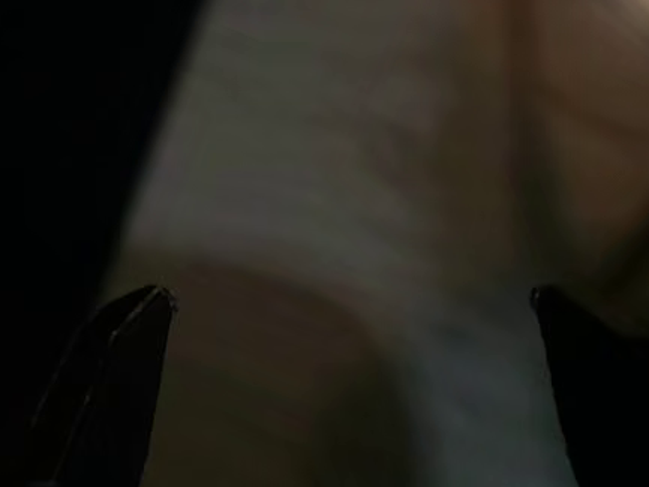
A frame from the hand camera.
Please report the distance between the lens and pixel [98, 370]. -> The depth is 3.2 in.
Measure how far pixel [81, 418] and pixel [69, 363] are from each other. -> About 0.4 in.
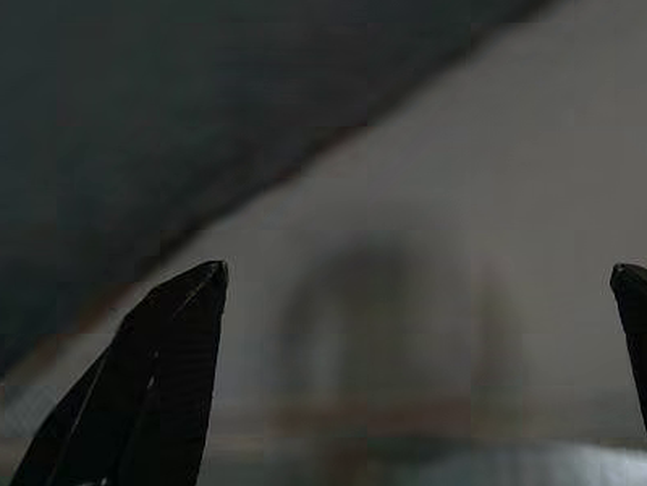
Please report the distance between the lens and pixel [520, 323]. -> The depth is 10.7 in.
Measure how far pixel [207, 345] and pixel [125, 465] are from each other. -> About 1.3 in.
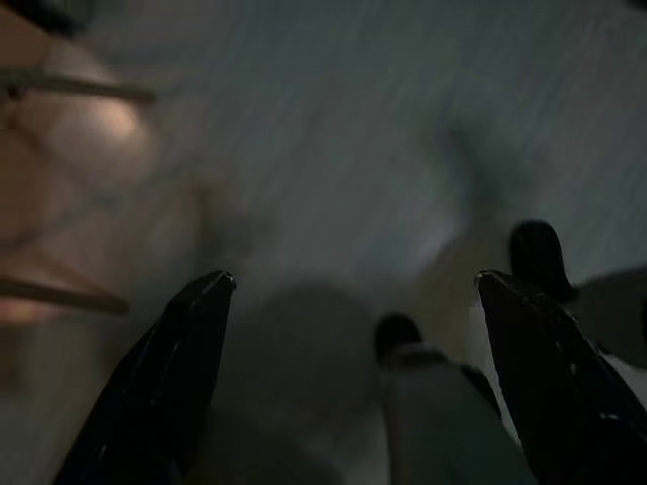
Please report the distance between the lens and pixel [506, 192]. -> The depth is 24.4 in.
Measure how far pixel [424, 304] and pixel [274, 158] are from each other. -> About 12.9 in.
